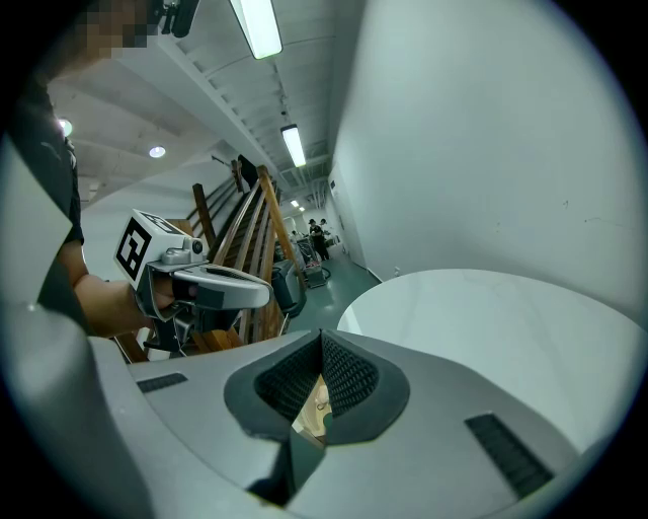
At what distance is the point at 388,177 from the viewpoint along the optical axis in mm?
1017

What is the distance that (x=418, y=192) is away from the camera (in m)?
0.744

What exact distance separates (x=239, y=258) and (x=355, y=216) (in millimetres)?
1733

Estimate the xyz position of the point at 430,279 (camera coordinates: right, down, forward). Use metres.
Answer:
(0.384, 0.077, 0.487)

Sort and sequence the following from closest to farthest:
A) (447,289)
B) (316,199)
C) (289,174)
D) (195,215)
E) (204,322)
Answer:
(204,322) → (447,289) → (195,215) → (289,174) → (316,199)

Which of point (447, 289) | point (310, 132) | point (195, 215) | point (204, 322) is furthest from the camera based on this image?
point (195, 215)

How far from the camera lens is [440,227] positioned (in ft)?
2.179

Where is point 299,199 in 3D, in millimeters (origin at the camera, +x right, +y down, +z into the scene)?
(-700, -1626, 4046)

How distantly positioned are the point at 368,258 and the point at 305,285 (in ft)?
3.901

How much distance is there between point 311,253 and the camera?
3.742m

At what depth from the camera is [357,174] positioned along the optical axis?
62.96 inches

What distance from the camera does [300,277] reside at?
98.80 inches

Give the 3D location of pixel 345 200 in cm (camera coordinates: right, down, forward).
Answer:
(36.0, -98.3, 249.7)

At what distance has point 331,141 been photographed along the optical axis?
6.904ft

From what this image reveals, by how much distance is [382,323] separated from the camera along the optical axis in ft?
1.249

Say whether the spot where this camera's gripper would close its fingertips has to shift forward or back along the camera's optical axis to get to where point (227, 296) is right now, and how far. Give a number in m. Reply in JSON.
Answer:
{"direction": "forward", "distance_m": 0.031}

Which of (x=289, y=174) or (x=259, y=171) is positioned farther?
(x=289, y=174)

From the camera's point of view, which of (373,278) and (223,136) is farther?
(373,278)

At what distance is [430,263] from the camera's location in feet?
2.734

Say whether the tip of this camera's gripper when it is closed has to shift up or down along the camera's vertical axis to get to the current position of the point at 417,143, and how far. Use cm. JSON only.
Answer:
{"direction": "up", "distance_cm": 62.5}

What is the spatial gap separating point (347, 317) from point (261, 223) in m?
1.691

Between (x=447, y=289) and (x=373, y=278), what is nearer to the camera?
(x=447, y=289)

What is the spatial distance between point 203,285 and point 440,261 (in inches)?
38.43

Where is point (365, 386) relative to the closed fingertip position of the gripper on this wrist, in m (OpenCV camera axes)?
(0.026, 0.008, -0.048)

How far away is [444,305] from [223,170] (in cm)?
499.9

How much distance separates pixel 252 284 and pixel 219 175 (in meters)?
4.508

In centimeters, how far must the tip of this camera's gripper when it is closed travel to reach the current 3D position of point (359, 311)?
39.9
